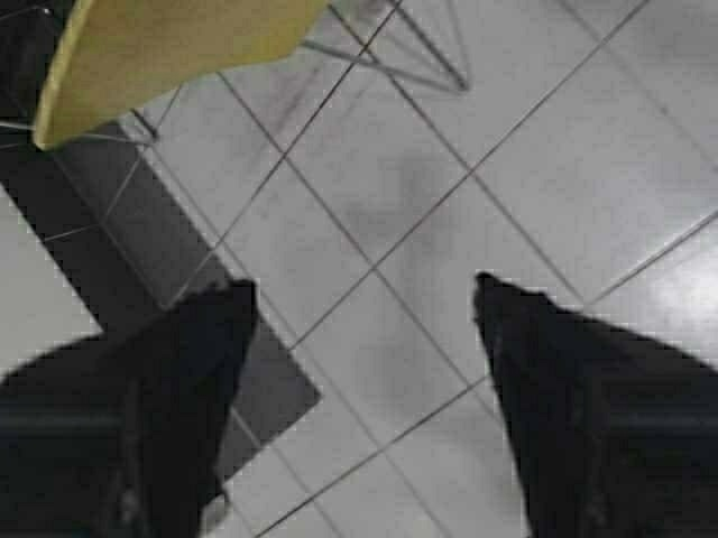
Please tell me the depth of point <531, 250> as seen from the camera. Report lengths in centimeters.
118.7 centimeters
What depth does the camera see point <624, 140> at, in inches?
41.7 inches
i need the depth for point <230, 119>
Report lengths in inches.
55.0 inches
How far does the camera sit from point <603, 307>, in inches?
45.1 inches
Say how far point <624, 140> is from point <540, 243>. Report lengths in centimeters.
21.4 centimeters
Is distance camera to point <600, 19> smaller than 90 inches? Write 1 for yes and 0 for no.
1
